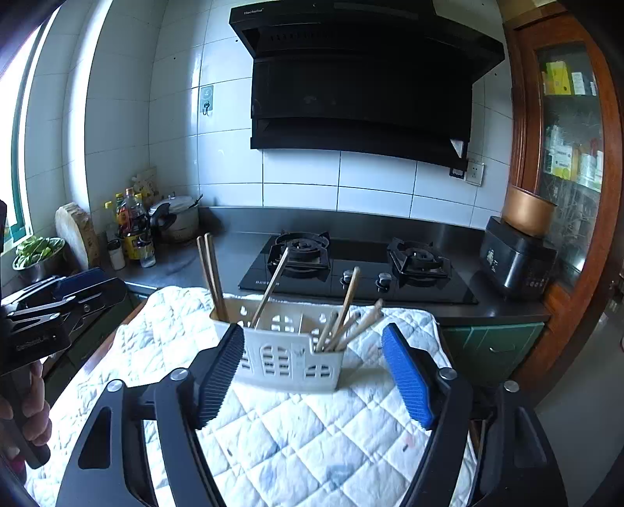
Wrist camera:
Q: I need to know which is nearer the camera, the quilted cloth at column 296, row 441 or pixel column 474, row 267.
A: quilted cloth at column 296, row 441
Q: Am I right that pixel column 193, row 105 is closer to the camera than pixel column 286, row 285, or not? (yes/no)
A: no
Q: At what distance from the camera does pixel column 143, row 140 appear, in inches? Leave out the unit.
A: 34.8
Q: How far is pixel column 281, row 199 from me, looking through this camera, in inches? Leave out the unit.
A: 40.4
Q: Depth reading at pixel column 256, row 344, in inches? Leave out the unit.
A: 12.2
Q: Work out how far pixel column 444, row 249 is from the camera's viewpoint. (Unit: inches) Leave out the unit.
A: 39.7
